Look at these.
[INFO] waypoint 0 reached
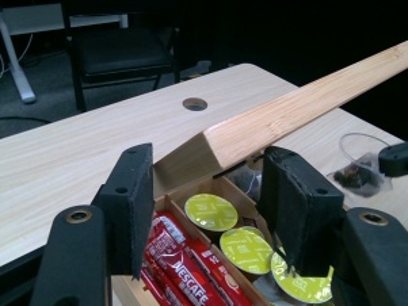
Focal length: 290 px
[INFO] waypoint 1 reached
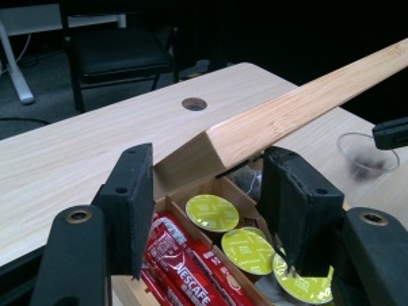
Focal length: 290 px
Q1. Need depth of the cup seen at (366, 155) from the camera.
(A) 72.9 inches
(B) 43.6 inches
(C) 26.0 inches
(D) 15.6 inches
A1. D

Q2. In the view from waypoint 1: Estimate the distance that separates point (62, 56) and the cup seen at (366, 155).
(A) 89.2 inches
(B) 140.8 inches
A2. A

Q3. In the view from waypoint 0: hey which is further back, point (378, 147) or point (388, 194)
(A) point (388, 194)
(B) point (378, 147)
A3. A

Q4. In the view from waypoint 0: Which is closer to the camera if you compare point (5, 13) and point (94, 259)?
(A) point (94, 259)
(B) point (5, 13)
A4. A

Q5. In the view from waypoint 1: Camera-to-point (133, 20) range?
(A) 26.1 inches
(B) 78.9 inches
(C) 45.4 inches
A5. B

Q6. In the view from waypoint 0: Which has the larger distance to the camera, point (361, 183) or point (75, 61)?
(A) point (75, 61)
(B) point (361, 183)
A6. A

